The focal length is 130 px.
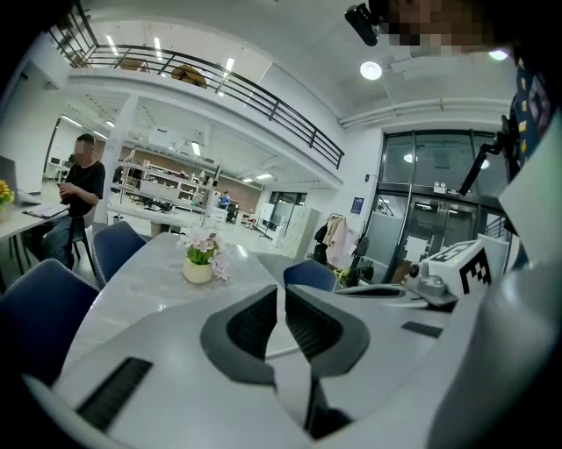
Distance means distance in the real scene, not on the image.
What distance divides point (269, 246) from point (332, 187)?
294.9 centimetres

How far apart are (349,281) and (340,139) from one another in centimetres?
425.6

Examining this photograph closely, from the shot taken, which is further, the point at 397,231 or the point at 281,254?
the point at 281,254

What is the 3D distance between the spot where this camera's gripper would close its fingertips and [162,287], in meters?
0.485

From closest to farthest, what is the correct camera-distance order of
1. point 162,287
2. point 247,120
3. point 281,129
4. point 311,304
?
1. point 311,304
2. point 162,287
3. point 247,120
4. point 281,129

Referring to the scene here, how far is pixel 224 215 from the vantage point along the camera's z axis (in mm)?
5007

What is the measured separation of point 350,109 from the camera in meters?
3.210

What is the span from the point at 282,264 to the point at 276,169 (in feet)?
9.805

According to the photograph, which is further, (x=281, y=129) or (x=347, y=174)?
(x=347, y=174)

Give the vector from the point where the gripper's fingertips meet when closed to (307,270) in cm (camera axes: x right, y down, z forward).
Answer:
(18.9, 28.6, 78.8)

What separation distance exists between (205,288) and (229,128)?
268.9 centimetres

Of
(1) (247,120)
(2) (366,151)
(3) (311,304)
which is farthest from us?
(2) (366,151)

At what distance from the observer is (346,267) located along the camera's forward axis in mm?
2880

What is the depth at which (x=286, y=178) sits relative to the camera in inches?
186.79

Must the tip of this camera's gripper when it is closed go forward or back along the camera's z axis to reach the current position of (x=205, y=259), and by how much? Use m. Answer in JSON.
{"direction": "forward", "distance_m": 0.327}

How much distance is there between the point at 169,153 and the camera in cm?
180.6

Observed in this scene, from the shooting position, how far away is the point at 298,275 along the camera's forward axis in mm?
909

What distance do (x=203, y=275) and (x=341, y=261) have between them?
11.085 feet

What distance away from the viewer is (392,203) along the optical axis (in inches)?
110.12

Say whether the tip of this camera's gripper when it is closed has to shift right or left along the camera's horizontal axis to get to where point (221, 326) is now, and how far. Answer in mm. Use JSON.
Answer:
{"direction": "left", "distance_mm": 35}

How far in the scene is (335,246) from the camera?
3.130 m

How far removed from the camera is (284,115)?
8.749 feet

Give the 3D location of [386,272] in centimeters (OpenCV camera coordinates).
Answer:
(252.6, 117.7, 253.5)

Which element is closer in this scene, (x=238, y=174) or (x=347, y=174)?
(x=347, y=174)

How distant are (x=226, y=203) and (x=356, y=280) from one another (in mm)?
5322

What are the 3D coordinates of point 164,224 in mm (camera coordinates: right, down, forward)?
(-2074, 24, 1950)

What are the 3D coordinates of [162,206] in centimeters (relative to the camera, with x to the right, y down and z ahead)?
(-372.2, -51.4, 336.9)
